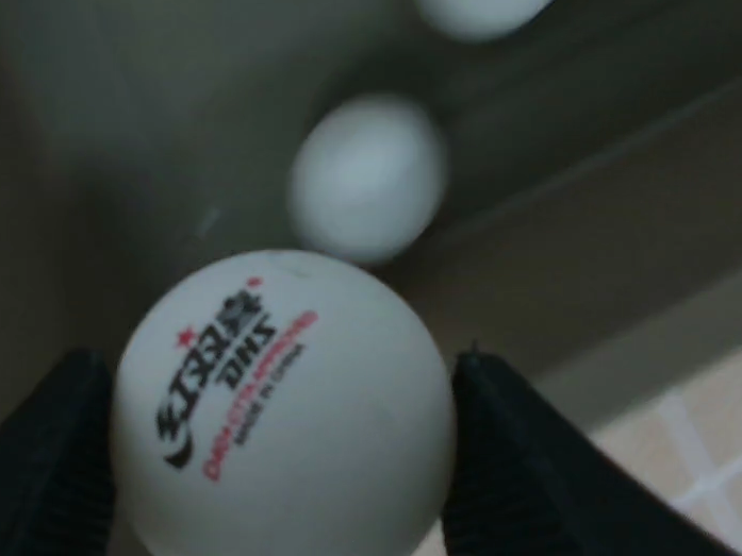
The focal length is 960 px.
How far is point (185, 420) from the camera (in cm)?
9.3
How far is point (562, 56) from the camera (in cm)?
28.1
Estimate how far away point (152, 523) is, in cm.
9.6
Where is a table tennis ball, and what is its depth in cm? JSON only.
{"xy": [282, 416], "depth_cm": 9.2}
